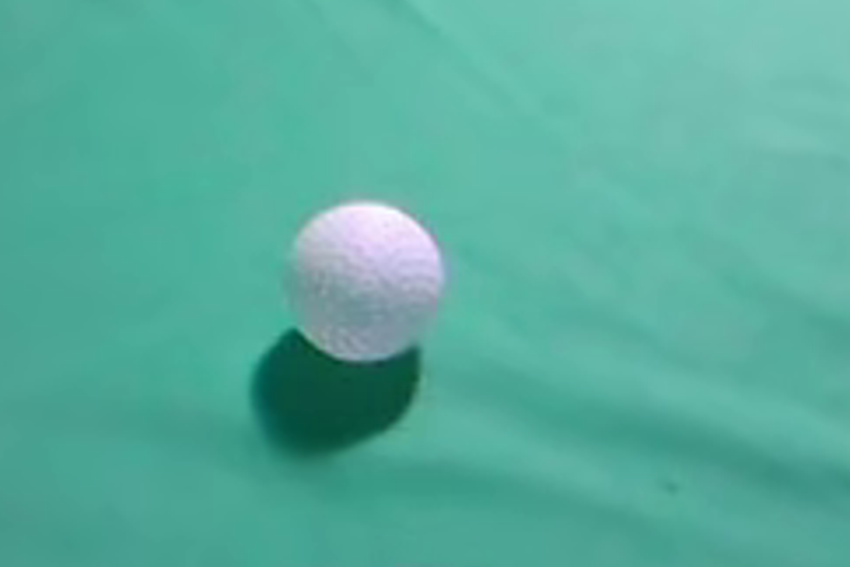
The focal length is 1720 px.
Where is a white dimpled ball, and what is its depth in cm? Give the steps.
Position in the image: (365, 264)
Endpoints: (367, 204), (367, 362)
Span in pixels = 362 - 204 = 158 px
True span: about 3.9 cm
Distance from the camera = focal length * true span / span in pixels = 1720 * 3.9 / 158 = 42.5 cm
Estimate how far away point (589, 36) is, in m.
0.542
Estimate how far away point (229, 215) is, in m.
0.484
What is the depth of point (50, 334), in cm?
45.2
